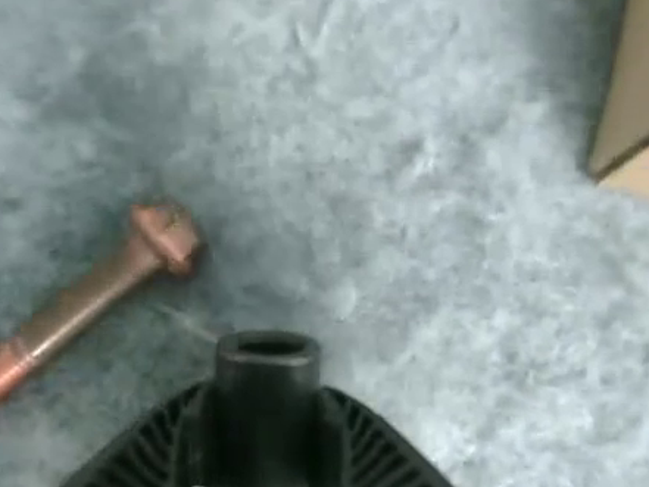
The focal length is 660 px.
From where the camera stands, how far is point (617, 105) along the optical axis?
149 mm

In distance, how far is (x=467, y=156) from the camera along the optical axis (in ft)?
0.529

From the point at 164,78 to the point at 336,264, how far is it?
0.063 m

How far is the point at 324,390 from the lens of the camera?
127 millimetres

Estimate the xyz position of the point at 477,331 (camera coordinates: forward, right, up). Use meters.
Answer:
(0.153, 0.035, -0.020)

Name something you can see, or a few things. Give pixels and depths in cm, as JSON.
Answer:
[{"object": "copper bolt", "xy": [65, 322], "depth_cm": 14.7}, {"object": "black sleeve", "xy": [265, 367], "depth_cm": 11.2}]

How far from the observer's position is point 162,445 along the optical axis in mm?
105

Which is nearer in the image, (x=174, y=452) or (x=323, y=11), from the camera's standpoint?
(x=174, y=452)

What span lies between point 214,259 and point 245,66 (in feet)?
0.160

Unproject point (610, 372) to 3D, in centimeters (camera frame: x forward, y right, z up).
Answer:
(15.1, 6.4, -2.9)

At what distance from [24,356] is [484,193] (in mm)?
112

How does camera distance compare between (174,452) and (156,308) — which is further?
(156,308)

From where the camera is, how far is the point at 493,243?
15.7 centimetres

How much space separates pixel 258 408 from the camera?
11.2 cm

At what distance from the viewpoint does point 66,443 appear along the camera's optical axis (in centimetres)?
15.0

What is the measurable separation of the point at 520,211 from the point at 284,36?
72mm

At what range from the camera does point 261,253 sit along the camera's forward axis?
15.7 cm
